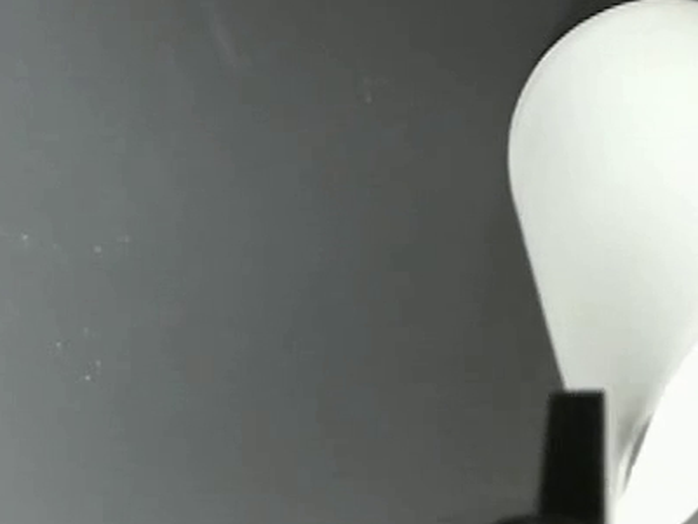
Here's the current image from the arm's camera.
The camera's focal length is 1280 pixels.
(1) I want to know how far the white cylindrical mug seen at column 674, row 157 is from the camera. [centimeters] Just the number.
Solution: 19.8
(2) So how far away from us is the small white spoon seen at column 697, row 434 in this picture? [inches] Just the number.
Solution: 7.1
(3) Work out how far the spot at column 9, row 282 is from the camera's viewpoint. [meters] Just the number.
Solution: 0.296
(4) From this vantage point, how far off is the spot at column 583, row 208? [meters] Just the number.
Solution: 0.218
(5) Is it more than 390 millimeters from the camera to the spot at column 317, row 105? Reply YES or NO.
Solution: NO
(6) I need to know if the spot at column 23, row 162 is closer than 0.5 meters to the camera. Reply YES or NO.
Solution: YES
